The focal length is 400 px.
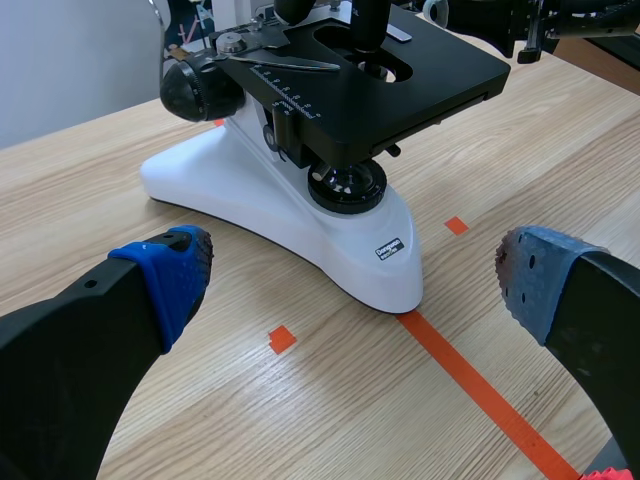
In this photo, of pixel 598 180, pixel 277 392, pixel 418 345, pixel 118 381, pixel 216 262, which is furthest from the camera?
pixel 598 180

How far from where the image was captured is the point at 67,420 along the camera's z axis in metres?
0.069

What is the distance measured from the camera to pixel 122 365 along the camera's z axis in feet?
0.273

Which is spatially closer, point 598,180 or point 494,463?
point 494,463

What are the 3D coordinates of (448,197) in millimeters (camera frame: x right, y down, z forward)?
(137, -55, 432)

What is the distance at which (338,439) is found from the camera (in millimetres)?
277

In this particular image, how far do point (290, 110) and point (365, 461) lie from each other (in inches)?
9.23

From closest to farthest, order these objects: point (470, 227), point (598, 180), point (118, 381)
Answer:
1. point (118, 381)
2. point (470, 227)
3. point (598, 180)

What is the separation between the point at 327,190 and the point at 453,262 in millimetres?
151

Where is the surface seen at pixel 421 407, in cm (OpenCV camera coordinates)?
(7.3, 12.0, 29.2)

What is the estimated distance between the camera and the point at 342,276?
1.054 feet

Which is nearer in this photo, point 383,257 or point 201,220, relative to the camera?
point 383,257

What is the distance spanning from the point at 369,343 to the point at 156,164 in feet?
0.872

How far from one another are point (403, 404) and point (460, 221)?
0.205m

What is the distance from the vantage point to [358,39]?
25.8 cm

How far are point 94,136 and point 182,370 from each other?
334 mm

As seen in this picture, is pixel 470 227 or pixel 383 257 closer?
pixel 383 257

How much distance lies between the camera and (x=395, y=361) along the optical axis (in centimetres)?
31.3

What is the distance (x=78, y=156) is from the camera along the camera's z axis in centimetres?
45.2

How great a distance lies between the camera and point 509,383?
1.002ft

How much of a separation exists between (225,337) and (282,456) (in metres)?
0.102

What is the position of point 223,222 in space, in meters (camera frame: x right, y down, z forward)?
(-0.101, -0.025, 0.397)

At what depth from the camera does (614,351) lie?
7.8 cm
